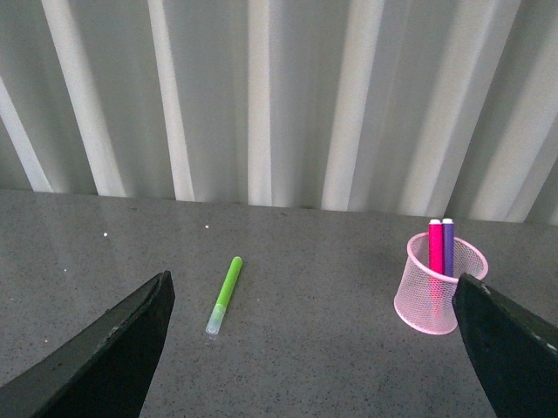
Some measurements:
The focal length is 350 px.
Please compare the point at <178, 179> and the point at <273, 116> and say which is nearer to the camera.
point at <273, 116>
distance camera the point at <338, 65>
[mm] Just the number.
549
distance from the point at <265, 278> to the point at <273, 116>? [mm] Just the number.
264
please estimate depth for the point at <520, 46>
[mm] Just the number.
538
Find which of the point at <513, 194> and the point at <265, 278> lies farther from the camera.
point at <513, 194>
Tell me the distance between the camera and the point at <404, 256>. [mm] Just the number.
563
